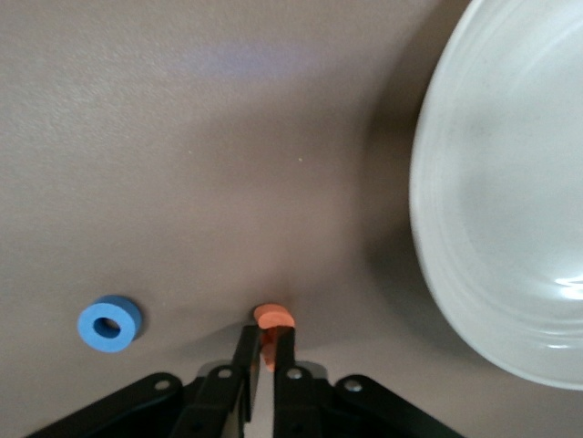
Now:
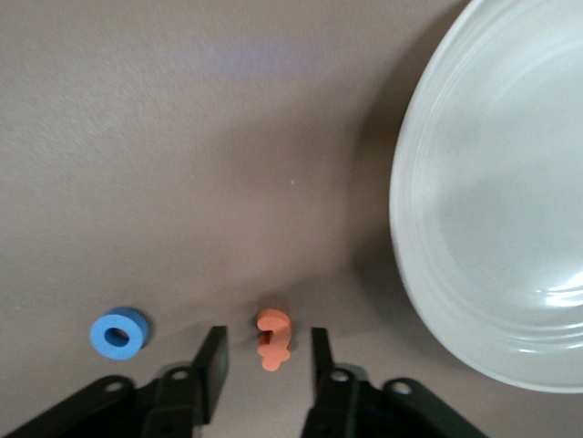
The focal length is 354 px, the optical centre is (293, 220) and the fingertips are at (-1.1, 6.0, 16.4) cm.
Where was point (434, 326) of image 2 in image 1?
[454, 318]
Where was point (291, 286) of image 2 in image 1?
[297, 281]
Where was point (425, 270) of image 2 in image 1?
[444, 258]
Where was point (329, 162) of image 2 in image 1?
[336, 155]
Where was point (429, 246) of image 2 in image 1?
[448, 233]
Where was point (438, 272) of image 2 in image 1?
[457, 260]
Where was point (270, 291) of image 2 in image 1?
[272, 286]
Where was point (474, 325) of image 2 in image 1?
[494, 317]
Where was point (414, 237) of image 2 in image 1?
[434, 223]
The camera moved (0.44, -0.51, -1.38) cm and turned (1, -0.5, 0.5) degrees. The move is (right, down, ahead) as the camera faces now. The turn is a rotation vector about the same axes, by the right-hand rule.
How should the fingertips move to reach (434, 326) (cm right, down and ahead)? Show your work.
In image 1: (454, 318)
Lens distortion: small
Without the rotation = (454, 318) rotated by (-1, 0.5, -0.5) degrees = (459, 324)
Disparity in x = 459 − 434 = 25 px
Pixels from centre = 459 − 293 = 166 px
Depth = (focal length × move right − pixels from centre × move ahead) / disparity = (354 × 0.44 − 166 × (-1.38)) / 25 = (155.76 − (-229.08)) / 25 = 384.84 / 25 = 15.4 cm
Right of the camera = (x − centre x) × depth / focal length = (434 − 293) × 15.4 / 354 = 6.1 cm
Down from the camera = (y − centre y) × depth / focal length = (326 − 220) × 15.4 / 354 = 4.6 cm
Offset = (right, down, depth) − fingertips = (6.1, 4.6, 15.4) − (-1.1, 6.0, 16.4) = (7.2, -1.4, -1.0) cm
Would closing now pinch that exact spot? no
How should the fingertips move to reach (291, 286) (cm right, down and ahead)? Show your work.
In image 1: (297, 281)
Lens distortion: small
Without the rotation = (297, 281) rotated by (-1, 0.5, -0.5) degrees = (301, 287)
Disparity in x = 301 − 291 = 10 px
Pixels from centre = 301 − 293 = 8 px
Depth = (focal length × move right − pixels from centre × move ahead) / disparity = (354 × 0.44 − 8 × (-1.38)) / 10 = (155.76 − (-11.04)) / 10 = 166.8 / 10 = 16.7 cm
Right of the camera = (x − centre x) × depth / focal length = (291 − 293) × 16.7 / 354 = -0.1 cm
Down from the camera = (y − centre y) × depth / focal length = (286 − 220) × 16.7 / 354 = 3.1 cm
Offset = (right, down, depth) − fingertips = (-0.1, 3.1, 16.7) − (-1.1, 6.0, 16.4) = (1.0, -2.9, 0.3) cm
Would closing now pinch that exact spot? no
